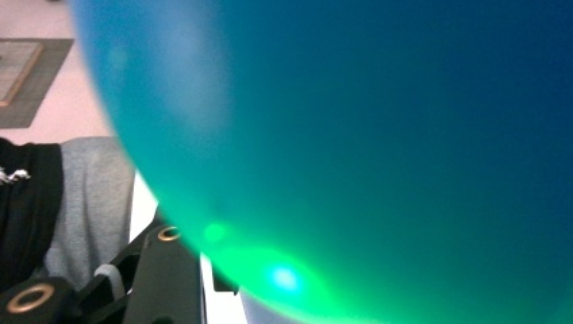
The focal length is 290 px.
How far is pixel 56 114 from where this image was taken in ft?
3.80

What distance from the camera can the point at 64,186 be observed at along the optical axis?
1.114 ft

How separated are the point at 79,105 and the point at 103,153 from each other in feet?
3.43

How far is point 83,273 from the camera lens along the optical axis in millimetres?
315

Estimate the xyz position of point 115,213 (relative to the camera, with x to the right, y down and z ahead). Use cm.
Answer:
(-20.6, 6.4, 35.4)

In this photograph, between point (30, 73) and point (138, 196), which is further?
point (30, 73)

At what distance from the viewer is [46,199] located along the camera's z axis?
1.051 ft

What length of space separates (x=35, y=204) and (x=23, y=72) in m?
1.41

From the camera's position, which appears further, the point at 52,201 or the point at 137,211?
the point at 52,201

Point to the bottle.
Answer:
(377,135)

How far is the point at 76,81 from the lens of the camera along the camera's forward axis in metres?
1.29

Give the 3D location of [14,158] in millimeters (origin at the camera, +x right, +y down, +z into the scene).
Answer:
(-316, -3, 339)

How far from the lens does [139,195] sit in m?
0.24

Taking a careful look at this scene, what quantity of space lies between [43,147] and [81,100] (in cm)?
103.1

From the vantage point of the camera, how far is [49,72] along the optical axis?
130.9 cm

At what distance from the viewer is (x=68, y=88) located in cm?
125.5

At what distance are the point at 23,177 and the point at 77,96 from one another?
1.12 m
